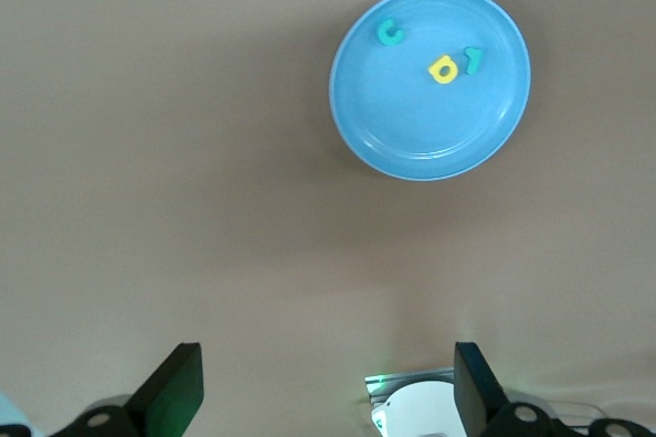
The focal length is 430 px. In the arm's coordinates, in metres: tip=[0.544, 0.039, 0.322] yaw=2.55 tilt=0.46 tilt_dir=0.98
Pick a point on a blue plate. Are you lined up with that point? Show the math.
Blue plate: pixel (418, 121)
Where the gripper would land: (344, 90)
Offset right in the picture ≈ 0.077 m
Offset up in the picture ≈ -0.039 m
Picture right, in the arm's axes = (cos(yaw), sin(yaw)) = (cos(2.55), sin(2.55)) = (-0.830, 0.558)
Picture up, in the arm's axes = (-sin(yaw), cos(yaw)) = (-0.558, -0.830)
Move = offset right × picture right + offset up × picture up = 0.077 × (-0.830, 0.558) + (-0.039) × (-0.558, -0.830) = (-0.042, 0.075) m
Goal = tip + move = (0.544, 0.039) + (-0.042, 0.075) = (0.502, 0.114) m
Distance to move = √((-0.042)² + 0.075²) = 0.086 m
Lined up (within 0.02 m)? 0.086 ≥ 0.02, so no
